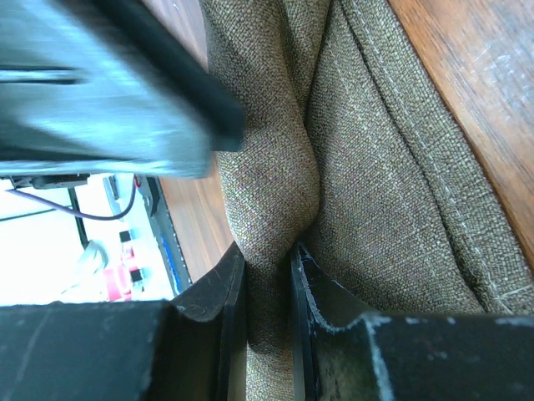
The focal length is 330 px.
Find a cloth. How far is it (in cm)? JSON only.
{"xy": [356, 164], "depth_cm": 10.7}
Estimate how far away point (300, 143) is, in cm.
11.0
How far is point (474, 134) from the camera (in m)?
0.07
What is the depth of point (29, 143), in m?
0.09
